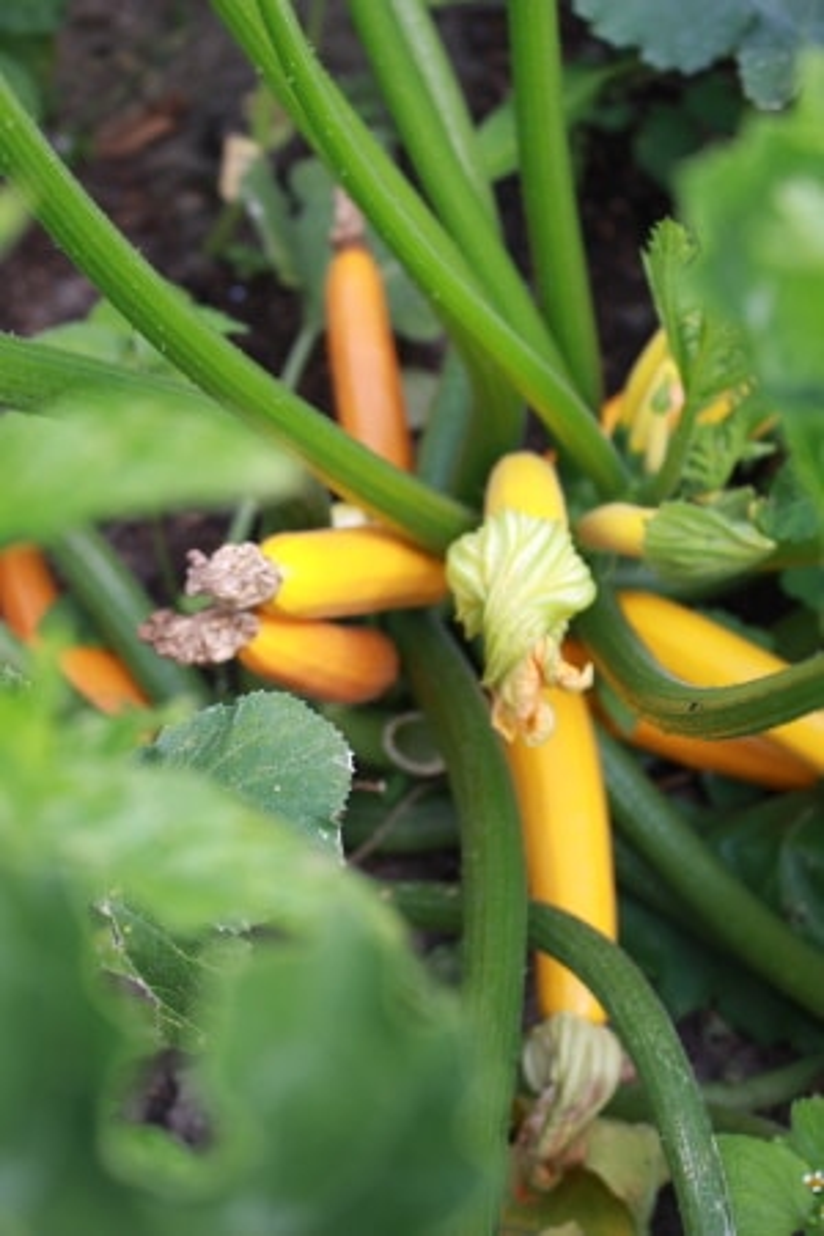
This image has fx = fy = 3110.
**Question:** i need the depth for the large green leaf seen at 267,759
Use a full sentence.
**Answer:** The large green leaf seen at 267,759 lies at roughly 1.20 metres from the camera.

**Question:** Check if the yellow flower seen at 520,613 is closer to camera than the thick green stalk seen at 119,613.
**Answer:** yes

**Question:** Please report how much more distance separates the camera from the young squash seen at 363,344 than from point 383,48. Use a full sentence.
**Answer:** Taking point 383,48 as the reference, the young squash seen at 363,344 is farther away by 0.23 metres.

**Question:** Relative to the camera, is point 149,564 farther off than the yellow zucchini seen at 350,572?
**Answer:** yes

